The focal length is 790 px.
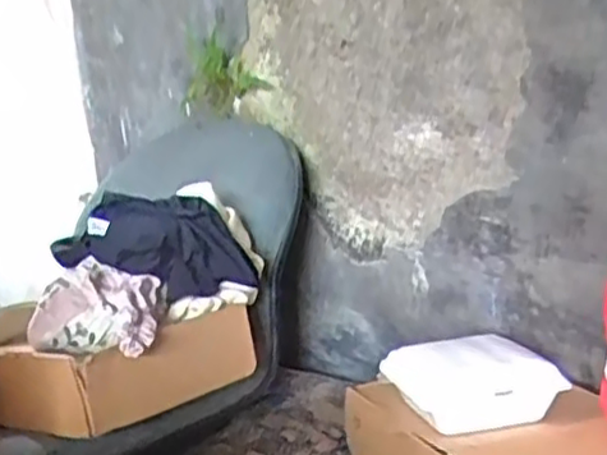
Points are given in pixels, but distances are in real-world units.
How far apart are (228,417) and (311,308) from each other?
27.1cm

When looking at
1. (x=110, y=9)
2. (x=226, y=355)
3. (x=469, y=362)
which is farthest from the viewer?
(x=110, y=9)

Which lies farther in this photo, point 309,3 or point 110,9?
point 110,9

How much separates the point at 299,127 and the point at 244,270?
1.088ft

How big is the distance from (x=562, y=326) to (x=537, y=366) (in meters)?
0.219

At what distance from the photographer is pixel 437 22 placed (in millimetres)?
1002

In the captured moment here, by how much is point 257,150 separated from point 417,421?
1.645 feet

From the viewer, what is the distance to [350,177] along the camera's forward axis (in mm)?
1215

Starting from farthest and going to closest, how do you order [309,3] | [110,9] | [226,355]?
[110,9] > [309,3] > [226,355]

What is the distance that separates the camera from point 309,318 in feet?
4.470

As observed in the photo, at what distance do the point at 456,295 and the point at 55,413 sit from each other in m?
0.562

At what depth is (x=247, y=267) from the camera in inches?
39.55

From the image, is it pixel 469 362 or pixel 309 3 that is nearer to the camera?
pixel 469 362

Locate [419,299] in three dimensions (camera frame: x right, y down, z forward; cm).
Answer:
(17.5, 10.9, 119.0)

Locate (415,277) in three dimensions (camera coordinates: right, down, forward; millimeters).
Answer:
(167, 75, 1170)

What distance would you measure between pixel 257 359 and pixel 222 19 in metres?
0.561

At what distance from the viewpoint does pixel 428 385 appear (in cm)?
88.8

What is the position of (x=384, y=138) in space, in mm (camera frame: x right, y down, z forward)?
(117, -129, 1150)

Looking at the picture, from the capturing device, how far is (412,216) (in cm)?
116.9

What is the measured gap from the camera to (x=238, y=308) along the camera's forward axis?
101.1 centimetres

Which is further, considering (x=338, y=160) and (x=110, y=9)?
(x=110, y=9)

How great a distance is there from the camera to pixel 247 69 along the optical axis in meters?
1.290

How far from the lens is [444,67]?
3.378 feet
